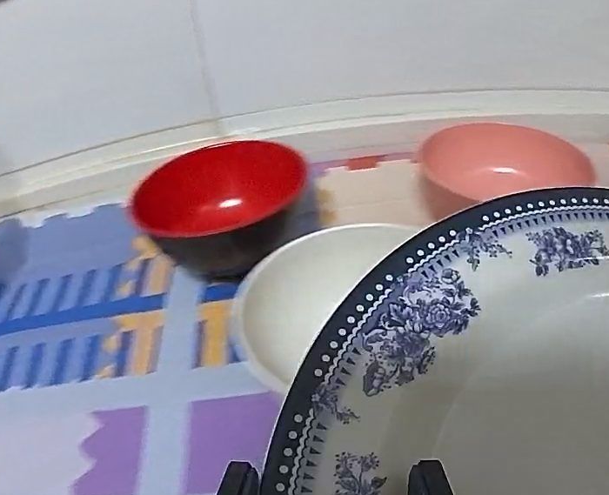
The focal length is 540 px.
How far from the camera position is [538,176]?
1.204 ft

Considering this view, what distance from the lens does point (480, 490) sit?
0.376 feet

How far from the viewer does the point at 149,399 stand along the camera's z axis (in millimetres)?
275

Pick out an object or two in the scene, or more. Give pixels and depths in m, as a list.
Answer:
- white bowl (288, 304): 0.275 m
- blue-patterned plate (600, 427): 0.131 m

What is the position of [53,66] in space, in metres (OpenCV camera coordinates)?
(-0.201, -0.153, 0.384)

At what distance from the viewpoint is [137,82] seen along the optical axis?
0.402 meters

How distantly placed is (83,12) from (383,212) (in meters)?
0.278

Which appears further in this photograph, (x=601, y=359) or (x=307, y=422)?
(x=601, y=359)

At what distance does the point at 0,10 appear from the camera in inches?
13.67

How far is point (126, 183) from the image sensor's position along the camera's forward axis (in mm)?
437

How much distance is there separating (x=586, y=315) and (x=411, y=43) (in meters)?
0.311

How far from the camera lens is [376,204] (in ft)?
1.281

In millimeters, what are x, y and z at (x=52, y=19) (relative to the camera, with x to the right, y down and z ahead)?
(-196, -186, 361)

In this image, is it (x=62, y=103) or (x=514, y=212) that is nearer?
(x=514, y=212)

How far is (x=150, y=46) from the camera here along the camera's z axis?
0.387m

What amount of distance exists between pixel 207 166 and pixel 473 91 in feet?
0.749

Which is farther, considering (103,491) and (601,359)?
(103,491)

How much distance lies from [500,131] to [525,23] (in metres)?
0.106
